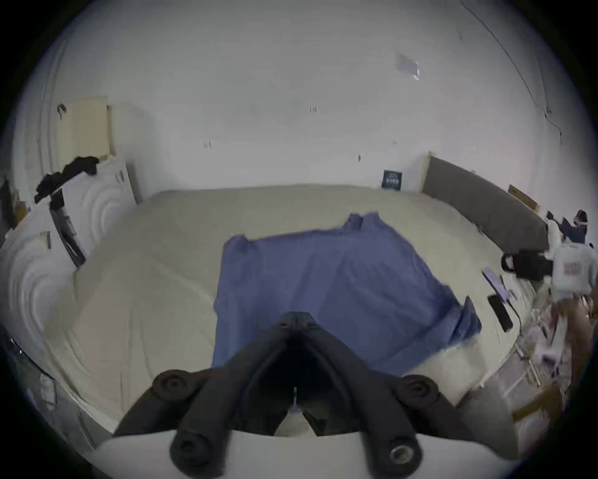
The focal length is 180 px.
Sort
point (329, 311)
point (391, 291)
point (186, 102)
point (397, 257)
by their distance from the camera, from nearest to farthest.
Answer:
point (329, 311)
point (391, 291)
point (397, 257)
point (186, 102)

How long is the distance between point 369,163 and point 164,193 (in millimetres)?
1387

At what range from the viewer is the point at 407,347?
26.4 centimetres

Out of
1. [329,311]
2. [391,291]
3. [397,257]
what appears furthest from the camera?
[397,257]

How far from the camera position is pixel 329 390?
0.060 meters

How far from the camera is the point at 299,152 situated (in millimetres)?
998

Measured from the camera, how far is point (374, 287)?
387 millimetres

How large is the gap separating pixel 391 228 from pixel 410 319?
1.239ft

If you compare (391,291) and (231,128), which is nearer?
(391,291)

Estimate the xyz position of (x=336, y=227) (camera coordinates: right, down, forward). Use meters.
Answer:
(0.132, -0.045, 0.613)

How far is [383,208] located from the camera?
0.805m

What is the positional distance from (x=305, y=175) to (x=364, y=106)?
2.001ft

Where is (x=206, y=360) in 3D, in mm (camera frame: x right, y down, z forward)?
(-166, 216, 241)

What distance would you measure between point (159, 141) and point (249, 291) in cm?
116.5

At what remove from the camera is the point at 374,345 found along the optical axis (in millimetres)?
276

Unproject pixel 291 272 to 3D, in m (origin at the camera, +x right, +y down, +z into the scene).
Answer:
(-0.020, 0.077, 0.423)

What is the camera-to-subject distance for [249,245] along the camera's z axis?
0.486 meters

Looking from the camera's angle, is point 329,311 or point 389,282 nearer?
point 329,311

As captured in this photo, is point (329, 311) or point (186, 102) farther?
point (186, 102)

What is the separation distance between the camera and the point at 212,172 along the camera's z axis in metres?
0.980

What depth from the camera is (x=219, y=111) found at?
779 mm

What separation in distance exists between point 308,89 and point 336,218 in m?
0.799

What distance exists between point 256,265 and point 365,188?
923mm
